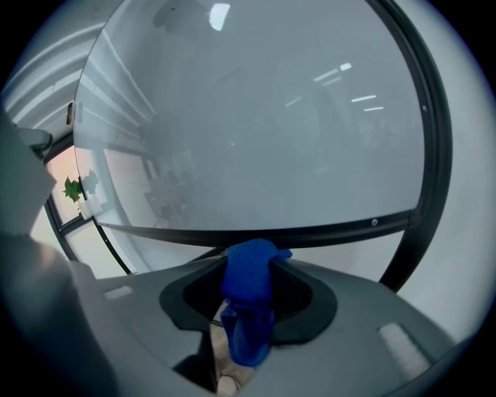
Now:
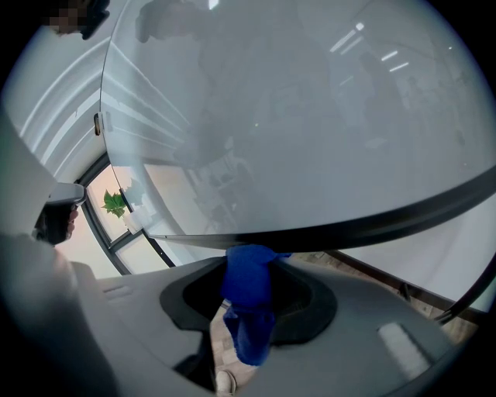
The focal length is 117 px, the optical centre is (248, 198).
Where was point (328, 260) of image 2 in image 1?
hidden
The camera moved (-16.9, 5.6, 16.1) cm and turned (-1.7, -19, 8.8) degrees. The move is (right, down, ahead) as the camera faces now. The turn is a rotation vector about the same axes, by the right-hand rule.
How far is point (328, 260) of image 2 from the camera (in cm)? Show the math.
Same point in image 1: hidden, so can't triangulate
Depth ≈ 78.1 cm
